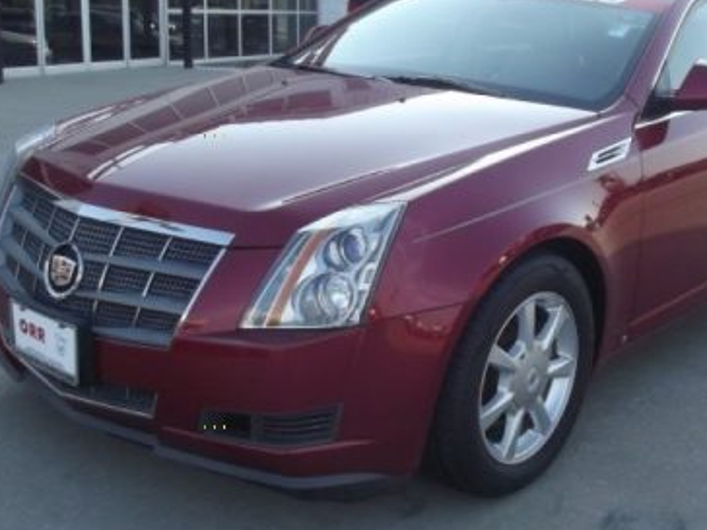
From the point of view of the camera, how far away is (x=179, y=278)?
277 centimetres

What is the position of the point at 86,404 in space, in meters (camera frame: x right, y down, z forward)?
(-0.73, 0.38, 2.97)

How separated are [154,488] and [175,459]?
0.46 meters

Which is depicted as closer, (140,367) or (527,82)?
(140,367)

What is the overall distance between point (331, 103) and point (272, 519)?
141 centimetres

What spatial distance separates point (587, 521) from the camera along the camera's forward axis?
10.1ft

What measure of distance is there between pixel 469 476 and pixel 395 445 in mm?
342

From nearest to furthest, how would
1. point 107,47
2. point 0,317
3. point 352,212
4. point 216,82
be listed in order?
point 352,212, point 0,317, point 216,82, point 107,47

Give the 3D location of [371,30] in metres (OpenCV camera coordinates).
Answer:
(0.08, -1.03, 4.53)

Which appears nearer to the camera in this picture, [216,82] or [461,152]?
[461,152]

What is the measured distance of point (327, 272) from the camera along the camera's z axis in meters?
2.69

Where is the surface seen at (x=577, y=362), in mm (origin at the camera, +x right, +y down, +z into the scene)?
(725, 315, 3358)

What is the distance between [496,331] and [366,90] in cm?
125

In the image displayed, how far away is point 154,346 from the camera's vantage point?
2.76m

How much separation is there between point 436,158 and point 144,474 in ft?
4.34

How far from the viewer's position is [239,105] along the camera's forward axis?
3.68 meters

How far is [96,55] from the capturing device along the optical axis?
1606 centimetres

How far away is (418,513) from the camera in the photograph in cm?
312

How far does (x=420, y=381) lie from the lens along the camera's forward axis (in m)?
2.81

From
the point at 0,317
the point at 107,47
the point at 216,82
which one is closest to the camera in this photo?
the point at 0,317

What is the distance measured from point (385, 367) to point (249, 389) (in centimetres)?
35

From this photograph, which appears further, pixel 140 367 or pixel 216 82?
pixel 216 82

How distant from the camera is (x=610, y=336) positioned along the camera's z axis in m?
3.53
